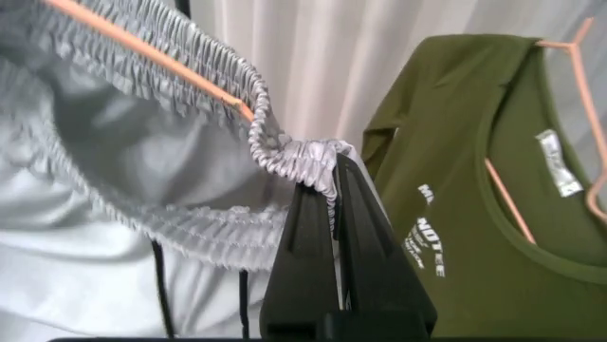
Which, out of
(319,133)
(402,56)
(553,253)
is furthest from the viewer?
(319,133)

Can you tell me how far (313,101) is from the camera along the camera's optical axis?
49.26 inches

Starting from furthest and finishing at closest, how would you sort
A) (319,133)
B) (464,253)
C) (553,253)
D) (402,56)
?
(319,133), (402,56), (464,253), (553,253)

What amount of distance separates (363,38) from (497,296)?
87.8 cm

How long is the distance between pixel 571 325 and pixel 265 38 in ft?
3.815

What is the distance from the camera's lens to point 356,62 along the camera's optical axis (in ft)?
3.463

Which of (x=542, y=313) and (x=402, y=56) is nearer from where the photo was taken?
(x=542, y=313)

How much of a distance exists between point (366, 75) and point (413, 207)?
0.704m

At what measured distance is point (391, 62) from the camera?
98.6 cm

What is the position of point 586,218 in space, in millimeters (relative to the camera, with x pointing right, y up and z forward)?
(258, -42, 273)

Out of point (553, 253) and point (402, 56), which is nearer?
point (553, 253)

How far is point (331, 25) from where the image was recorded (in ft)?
3.372

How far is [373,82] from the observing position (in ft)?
3.460

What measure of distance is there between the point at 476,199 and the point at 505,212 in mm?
31

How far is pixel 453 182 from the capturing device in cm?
38.5

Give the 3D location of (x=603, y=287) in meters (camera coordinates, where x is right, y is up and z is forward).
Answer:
(0.256, -0.099, 0.256)

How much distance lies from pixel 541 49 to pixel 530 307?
258 mm

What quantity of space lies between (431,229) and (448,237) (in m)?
0.032

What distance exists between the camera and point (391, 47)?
37.76 inches

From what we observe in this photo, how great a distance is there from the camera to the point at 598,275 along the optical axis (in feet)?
0.842

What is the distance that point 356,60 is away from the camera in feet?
3.456

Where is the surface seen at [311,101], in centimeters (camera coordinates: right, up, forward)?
(4.0, 28.7, 125.8)
